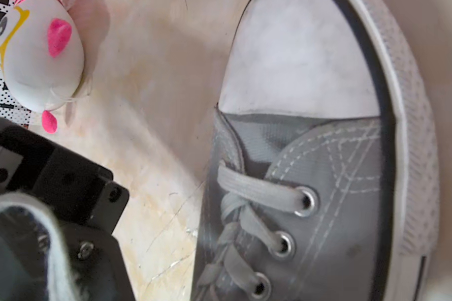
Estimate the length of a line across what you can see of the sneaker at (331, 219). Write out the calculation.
Real span ~ 8.2 cm
Opposite edges: (204, 195), (436, 239)
Span in pixels = sqrt((436 - 204)**2 + (239 - 195)**2) = 236 px
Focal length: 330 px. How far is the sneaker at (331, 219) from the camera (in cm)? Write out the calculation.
Depth = focal length * real span / span in pixels = 330 * 8.2 / 236 = 11.5 cm
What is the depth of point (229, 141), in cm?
13.0
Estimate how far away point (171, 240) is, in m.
0.232
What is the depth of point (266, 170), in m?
0.116
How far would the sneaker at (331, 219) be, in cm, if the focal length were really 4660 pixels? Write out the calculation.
Depth = focal length * real span / span in pixels = 4660 * 8.2 / 236 = 161.9 cm
